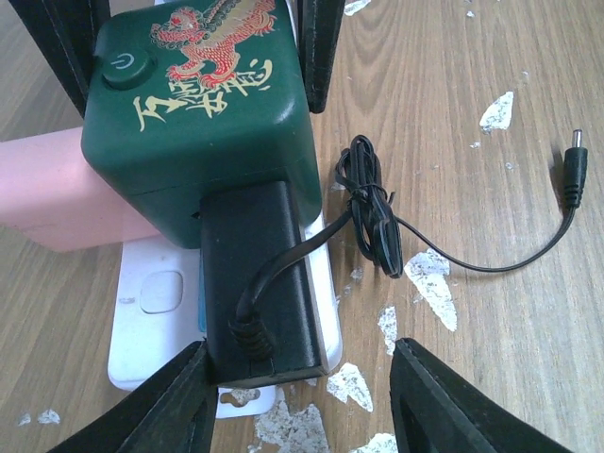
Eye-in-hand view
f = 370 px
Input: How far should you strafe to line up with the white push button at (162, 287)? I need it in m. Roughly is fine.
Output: Left: 0.05 meters
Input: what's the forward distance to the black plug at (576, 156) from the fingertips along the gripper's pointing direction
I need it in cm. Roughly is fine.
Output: 8 centimeters
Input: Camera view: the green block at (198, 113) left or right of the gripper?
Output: Left
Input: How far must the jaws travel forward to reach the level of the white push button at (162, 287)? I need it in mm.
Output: 39 millimeters
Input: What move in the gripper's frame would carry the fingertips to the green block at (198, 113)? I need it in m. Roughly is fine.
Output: Left: 0.02 meters / up: 0.06 meters / forward: 0.02 meters
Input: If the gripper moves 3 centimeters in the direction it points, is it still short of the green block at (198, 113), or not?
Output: No
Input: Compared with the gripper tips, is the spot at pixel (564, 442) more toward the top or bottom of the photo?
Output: Bottom
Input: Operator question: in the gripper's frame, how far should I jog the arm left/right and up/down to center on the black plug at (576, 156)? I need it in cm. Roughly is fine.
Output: Right: 12 centimeters / up: 3 centimeters
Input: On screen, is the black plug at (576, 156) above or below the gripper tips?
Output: Above
